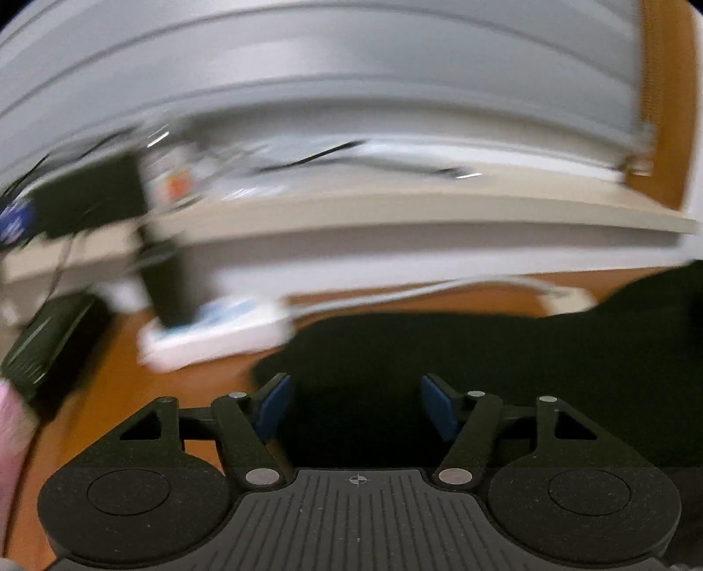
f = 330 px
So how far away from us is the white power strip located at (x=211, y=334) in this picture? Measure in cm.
23.7 cm
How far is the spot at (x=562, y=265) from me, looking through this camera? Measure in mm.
373 mm
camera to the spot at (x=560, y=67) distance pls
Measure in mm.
284 mm
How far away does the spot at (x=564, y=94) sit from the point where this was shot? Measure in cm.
30.6 cm
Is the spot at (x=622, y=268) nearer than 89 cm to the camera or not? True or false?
true
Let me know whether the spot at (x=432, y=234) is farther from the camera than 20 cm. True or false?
true
